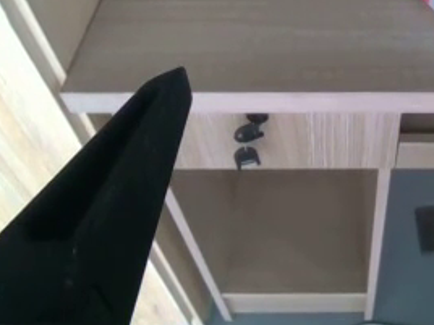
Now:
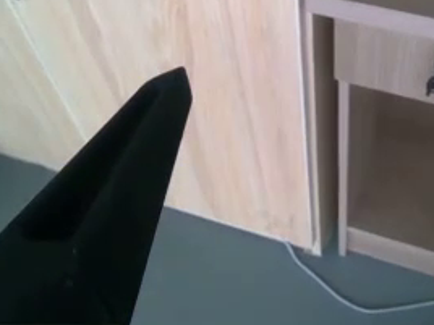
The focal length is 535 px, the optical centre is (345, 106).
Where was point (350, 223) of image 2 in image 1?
[224, 291]
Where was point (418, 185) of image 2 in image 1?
[289, 224]
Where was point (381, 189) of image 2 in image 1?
[251, 241]
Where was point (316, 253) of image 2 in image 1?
out of view
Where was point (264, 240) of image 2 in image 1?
out of view
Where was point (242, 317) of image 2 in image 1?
out of view
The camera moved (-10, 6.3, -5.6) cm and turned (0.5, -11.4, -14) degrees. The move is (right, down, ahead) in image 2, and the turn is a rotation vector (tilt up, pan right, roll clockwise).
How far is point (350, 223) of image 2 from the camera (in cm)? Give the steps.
Same point in image 1: (224, 291)
Lens distortion: small
Corrected for the turn = (224, 291) rotated by (-0.5, 11.4, 14) degrees = (291, 269)
Parallax in x = 291 - 350 = -59 px
Pixels from centre = 291 - 345 = -54 px
Depth = (focal length × move right - pixels from centre × move ahead) / parallax = (535 × (-10) - (-54) × (-5.6)) / (-59) = (-5350 - 302.4) / (-59) = -5652.4 / (-59) = 95.8 cm
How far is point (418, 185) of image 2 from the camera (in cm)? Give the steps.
Same point in image 1: (289, 224)
Lens distortion: small
Corrected for the turn = (289, 224) rotated by (-0.5, 11.4, 14) degrees = (367, 224)
Parallax in x = 367 - 418 = -51 px
Pixels from centre = 367 - 345 = 22 px
Depth = (focal length × move right - pixels from centre × move ahead) / parallax = (535 × (-10) - 22 × (-5.6)) / (-51) = (-5350 - (-123.2)) / (-51) = -5226.8 / (-51) = 102.5 cm
